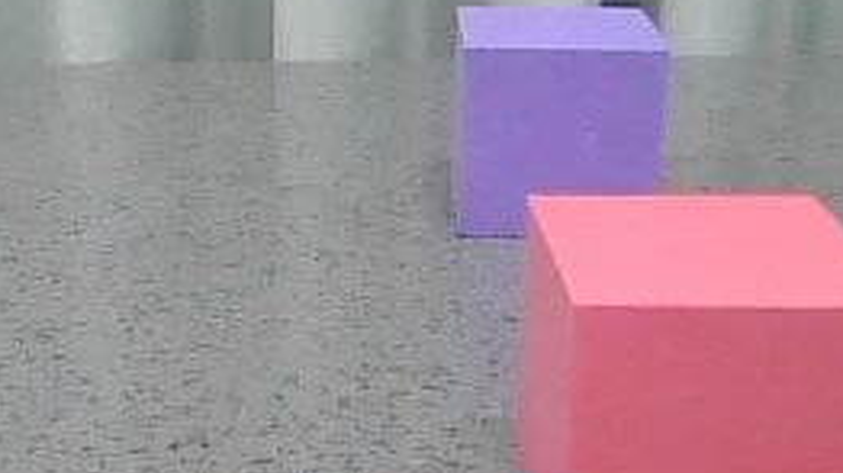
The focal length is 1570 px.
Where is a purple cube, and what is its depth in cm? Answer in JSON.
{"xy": [561, 88], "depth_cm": 46.8}
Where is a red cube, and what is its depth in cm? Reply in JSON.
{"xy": [719, 345], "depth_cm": 27.8}
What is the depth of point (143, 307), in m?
0.433
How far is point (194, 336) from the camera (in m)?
0.414
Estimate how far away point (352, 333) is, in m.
0.416
